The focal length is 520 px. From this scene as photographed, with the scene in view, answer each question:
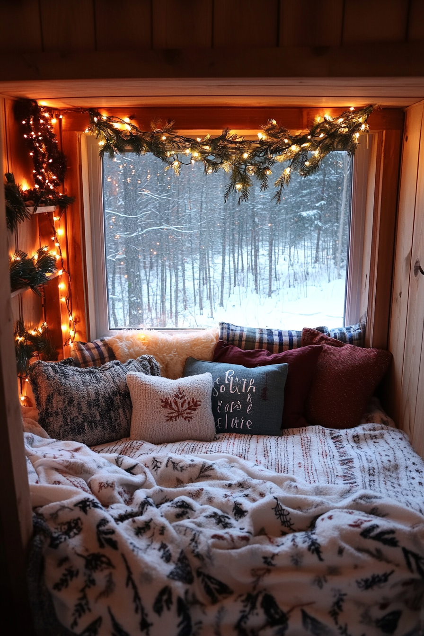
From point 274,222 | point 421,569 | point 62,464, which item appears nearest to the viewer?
point 421,569

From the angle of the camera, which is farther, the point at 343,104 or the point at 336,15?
the point at 343,104

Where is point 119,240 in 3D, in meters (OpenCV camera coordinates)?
(-0.49, -0.41, 2.78)

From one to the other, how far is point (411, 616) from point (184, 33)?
72.2 inches

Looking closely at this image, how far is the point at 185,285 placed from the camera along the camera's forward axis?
111 inches

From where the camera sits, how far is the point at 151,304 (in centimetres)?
287

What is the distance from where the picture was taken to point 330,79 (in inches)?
65.4

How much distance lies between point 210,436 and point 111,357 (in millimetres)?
645

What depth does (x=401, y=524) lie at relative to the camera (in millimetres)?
1593

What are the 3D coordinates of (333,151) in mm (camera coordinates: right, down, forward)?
(592, -810, 2547)

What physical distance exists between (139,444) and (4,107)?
150cm

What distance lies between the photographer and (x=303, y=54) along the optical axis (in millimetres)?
1604

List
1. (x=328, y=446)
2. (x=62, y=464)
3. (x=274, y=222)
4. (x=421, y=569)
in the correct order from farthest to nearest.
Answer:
(x=274, y=222) → (x=328, y=446) → (x=62, y=464) → (x=421, y=569)

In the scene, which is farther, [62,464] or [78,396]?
[78,396]

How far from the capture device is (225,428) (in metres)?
2.40

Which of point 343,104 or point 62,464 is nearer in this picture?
point 62,464

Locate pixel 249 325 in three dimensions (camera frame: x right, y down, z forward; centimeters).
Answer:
(21, 4, 289)

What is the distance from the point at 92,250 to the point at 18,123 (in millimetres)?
741

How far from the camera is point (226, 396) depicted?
7.91 ft

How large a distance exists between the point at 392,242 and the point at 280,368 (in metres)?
0.84

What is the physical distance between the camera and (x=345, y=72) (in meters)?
1.61

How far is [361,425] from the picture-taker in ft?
7.89

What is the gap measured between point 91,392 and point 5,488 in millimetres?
889
